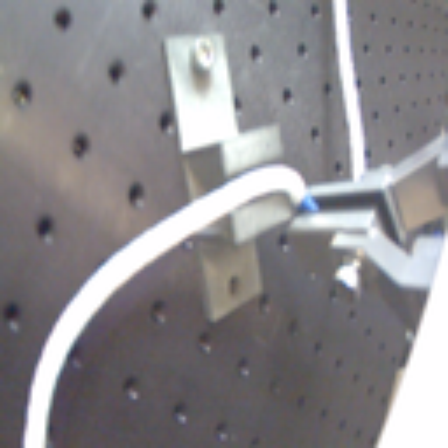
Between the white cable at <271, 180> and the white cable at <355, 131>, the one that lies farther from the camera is the white cable at <355, 131>.
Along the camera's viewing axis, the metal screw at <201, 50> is 5.5 inches out.
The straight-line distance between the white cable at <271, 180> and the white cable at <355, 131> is 3.6 inches.
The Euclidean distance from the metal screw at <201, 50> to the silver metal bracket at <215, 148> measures 1.5 inches.
